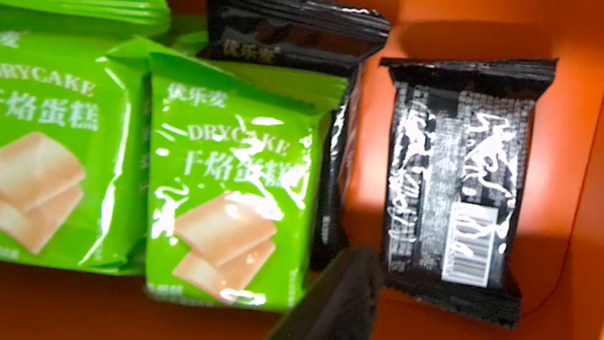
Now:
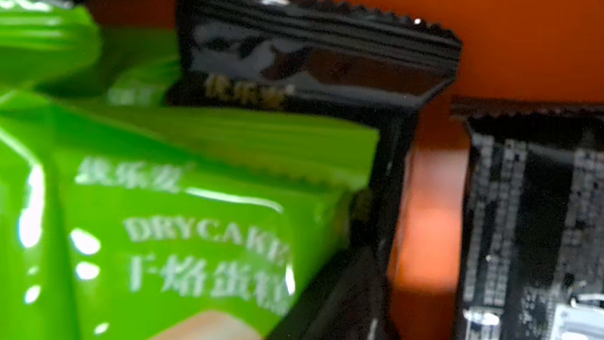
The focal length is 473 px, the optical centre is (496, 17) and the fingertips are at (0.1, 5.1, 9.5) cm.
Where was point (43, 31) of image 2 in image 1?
[137, 10]
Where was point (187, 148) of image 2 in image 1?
[236, 79]
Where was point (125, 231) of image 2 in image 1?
[187, 133]
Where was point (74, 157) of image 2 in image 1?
[165, 82]
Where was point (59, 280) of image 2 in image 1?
[130, 170]
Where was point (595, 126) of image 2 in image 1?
[475, 76]
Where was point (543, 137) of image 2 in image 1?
[439, 83]
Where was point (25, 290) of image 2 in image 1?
[106, 176]
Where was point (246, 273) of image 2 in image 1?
[259, 165]
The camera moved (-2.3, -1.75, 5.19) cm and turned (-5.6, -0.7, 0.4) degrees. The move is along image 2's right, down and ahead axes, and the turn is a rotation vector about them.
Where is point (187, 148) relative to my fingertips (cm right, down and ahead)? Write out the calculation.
Same point in image 1: (236, 79)
Lens distortion: small
With the camera's turn undone = (236, 79) rotated by (5.6, 0.7, -0.4) degrees = (246, 34)
Disparity in y = 34 - 148 = -114 px
Pixels from centre = 34 - 17 = 17 px
Depth = (focal length × move down - pixels from centre × move ahead) / disparity = (473 × (-1.75) - 17 × 5.19) / (-114) = (-827.75 - 88.23) / (-114) = -915.98 / (-114) = 8.0 cm
Right of the camera = (x - centre x) × depth / focal length = (187 - 496) × 8.0 / 473 = -5.2 cm
Down from the camera = (y - centre y) × depth / focal length = (148 - 17) × 8.0 / 473 = 2.2 cm
From the fingertips = (right, down, depth) - fingertips = (-5.2, 2.2, 8.0) - (0.1, 5.1, 9.5) = (-5.3, -2.9, -1.5) cm
Would closing now pinch that exact spot? no
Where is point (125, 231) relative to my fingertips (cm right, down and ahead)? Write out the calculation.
Same point in image 1: (187, 133)
Lens distortion: small
With the camera's turn undone = (187, 133) rotated by (5.6, 0.7, -0.4) degrees = (202, 86)
Disparity in y = 86 - 231 = -145 px
Pixels from centre = 86 - 17 = 69 px
Depth = (focal length × move down - pixels from centre × move ahead) / disparity = (473 × (-1.75) - 69 × 5.19) / (-145) = (-827.75 - 358.11) / (-145) = -1185.86 / (-145) = 8.2 cm
Right of the camera ≈ -6.5 cm
Down from the camera ≈ 3.5 cm
From the fingertips = (right, down, depth) - fingertips = (-6.5, 3.5, 8.2) - (0.1, 5.1, 9.5) = (-6.6, -1.6, -1.3) cm
Would closing now pinch that exact spot? no
